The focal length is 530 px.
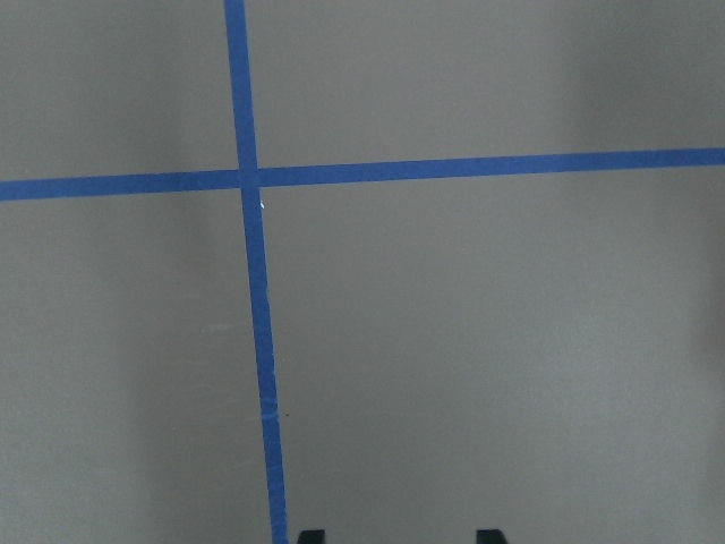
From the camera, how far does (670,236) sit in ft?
1.028

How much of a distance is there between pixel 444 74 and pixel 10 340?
279 millimetres

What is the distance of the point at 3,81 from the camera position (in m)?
0.264

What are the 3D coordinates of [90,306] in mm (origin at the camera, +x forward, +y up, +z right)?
(290, -18, -150)

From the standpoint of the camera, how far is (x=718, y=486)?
0.350 m

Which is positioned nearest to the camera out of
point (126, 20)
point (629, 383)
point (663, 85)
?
point (126, 20)

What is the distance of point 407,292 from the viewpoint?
0.305m

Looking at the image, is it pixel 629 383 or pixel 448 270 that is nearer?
pixel 448 270

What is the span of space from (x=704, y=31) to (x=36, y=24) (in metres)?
0.356

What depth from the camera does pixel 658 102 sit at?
11.72 inches

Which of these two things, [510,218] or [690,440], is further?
[690,440]

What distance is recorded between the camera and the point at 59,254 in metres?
0.283

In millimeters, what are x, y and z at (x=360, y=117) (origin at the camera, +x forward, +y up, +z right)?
(284, 85, -1)

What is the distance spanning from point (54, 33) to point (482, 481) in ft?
1.143

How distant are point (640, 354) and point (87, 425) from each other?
0.334 m

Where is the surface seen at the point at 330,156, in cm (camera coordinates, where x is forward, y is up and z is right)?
(28.7, 6.4, -1.8)

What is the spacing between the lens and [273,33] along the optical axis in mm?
272

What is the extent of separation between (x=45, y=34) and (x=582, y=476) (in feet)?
1.310

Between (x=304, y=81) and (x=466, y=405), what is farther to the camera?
(x=466, y=405)

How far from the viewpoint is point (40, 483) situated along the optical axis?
12.06 inches

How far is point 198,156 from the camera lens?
0.919ft

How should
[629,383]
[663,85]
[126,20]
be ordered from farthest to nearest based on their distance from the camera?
[629,383] > [663,85] > [126,20]

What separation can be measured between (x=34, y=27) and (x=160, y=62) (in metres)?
0.063
